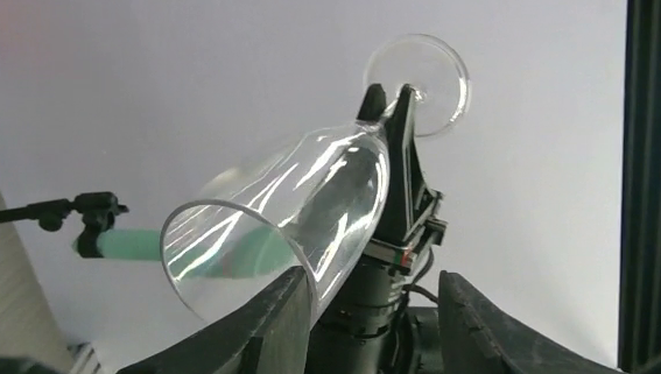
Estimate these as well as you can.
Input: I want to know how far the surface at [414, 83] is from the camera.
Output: roughly 30.2 cm
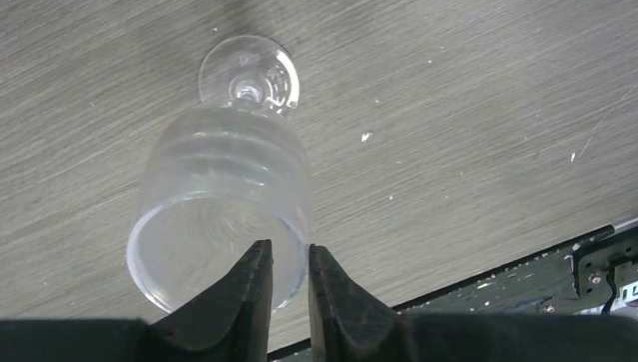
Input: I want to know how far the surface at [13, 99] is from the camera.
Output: roughly 26.9 cm
